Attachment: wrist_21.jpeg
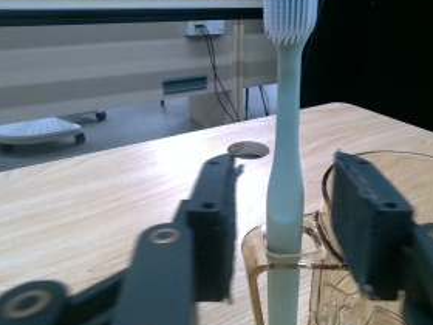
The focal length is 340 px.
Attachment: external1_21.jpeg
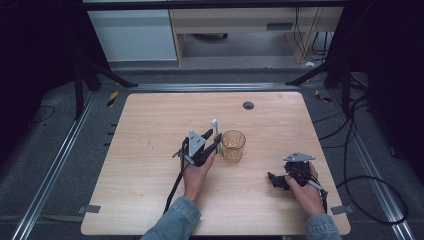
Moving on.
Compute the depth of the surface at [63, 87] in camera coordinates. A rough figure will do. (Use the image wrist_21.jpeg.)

132 cm

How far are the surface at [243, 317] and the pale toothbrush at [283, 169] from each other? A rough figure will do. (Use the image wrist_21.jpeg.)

13 cm

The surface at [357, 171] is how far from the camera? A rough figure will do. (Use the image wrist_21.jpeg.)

9 cm

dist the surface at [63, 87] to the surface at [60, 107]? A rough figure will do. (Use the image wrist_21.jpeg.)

8 cm

